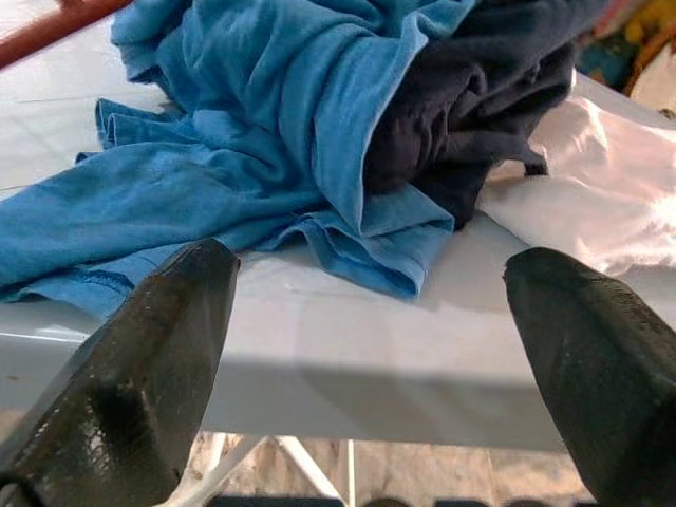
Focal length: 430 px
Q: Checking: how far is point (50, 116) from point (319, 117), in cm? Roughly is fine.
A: 17 centimeters
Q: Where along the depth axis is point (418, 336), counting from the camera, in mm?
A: 153 millimeters
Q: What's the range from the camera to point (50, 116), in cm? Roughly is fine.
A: 24 centimeters
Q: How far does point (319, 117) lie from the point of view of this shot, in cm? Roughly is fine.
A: 16 centimeters
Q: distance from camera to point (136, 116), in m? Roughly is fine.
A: 0.23 meters
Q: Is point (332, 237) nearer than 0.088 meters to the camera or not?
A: no
